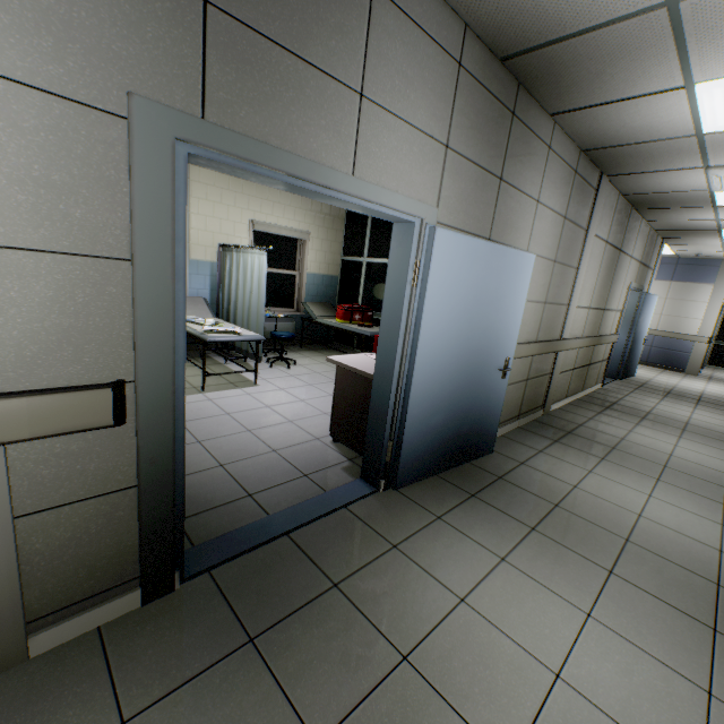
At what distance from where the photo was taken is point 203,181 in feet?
19.7

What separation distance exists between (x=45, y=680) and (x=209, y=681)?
2.03ft

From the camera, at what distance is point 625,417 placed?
5699 mm

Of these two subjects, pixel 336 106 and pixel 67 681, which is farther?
pixel 336 106

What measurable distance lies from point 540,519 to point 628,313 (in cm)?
750

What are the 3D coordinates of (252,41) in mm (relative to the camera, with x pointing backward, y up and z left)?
(-1500, 1329, 452)

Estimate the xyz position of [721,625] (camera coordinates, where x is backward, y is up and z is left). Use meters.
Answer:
(-2.05, -1.49, -2.03)

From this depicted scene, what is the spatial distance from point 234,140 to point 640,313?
9553 mm

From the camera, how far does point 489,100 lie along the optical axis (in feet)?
8.78

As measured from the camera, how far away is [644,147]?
373 centimetres

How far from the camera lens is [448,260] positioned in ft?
8.60

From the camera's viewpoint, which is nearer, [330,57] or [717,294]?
[330,57]

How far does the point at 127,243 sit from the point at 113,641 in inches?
66.7

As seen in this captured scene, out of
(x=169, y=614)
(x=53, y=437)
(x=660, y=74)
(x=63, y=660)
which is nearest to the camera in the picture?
(x=53, y=437)

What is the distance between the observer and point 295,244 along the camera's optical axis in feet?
25.2

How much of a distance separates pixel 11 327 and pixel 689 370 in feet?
47.1

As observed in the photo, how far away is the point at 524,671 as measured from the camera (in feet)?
5.47

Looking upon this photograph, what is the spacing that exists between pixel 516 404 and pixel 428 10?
3897 mm

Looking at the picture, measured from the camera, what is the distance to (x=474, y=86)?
8.29 feet

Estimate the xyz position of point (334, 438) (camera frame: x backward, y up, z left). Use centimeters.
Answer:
(-365, -77, 28)

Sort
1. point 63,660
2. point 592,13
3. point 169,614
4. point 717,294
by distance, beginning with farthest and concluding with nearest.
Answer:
point 717,294 > point 592,13 > point 169,614 > point 63,660

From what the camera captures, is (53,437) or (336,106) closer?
(53,437)

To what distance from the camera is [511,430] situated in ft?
15.1
